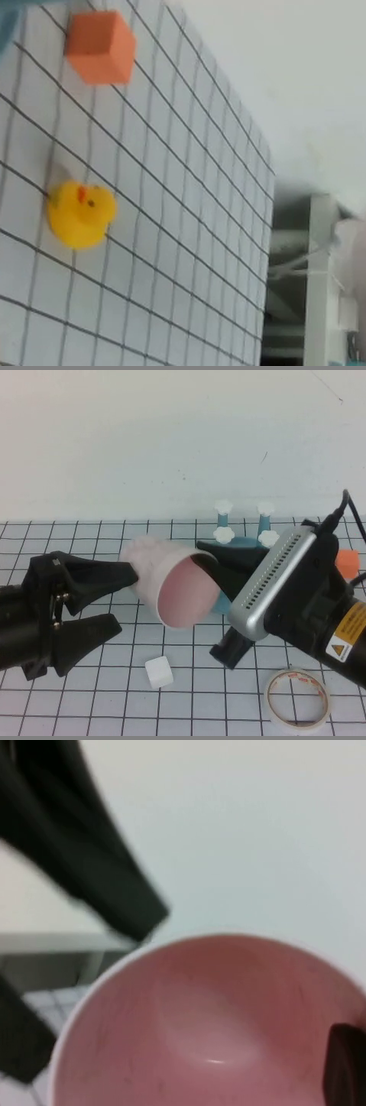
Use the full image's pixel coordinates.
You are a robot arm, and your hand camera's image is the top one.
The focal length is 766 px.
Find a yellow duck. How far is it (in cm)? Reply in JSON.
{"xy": [81, 212], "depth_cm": 51.5}
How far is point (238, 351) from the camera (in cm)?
91.3
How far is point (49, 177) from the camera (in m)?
0.524
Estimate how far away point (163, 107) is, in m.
0.707
